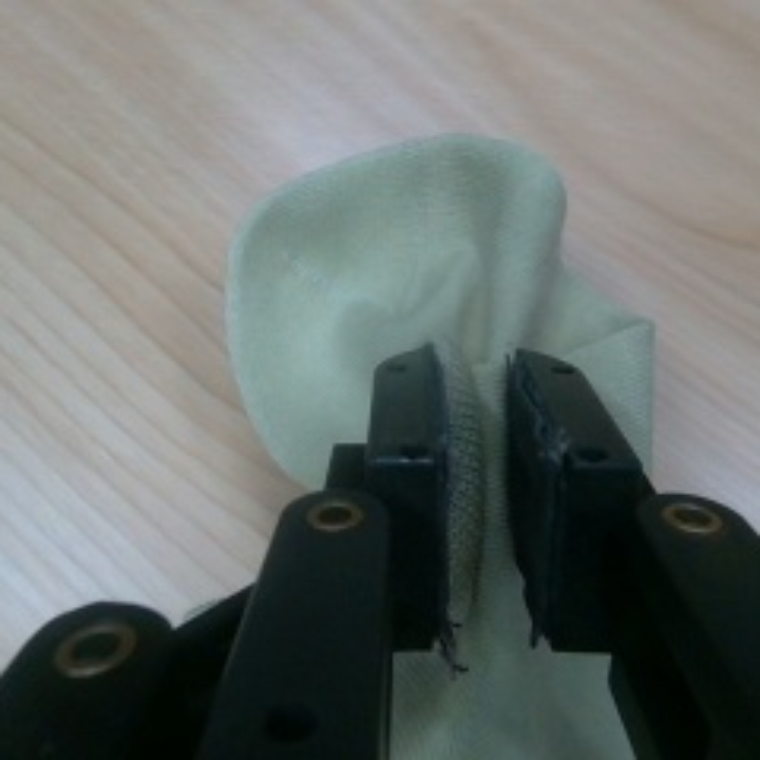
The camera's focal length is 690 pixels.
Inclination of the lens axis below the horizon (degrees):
73
